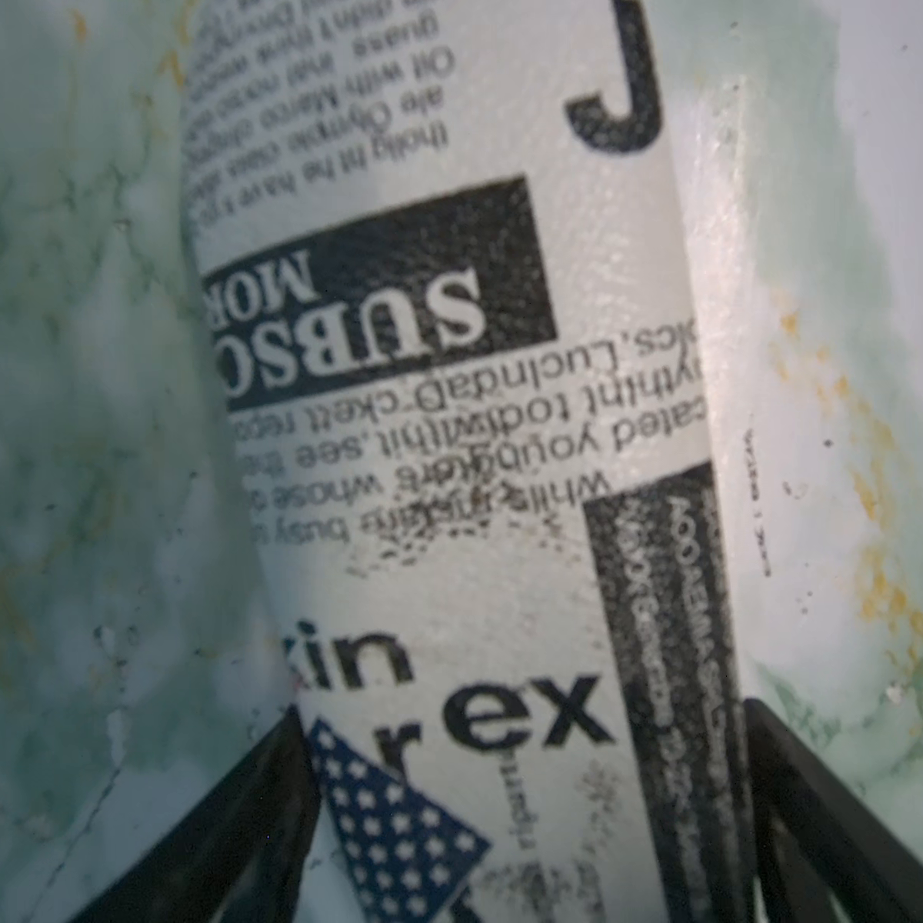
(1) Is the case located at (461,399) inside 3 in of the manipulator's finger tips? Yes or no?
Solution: Yes.
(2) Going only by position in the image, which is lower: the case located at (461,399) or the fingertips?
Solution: The fingertips.
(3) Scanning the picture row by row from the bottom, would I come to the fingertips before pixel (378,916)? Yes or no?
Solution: No.
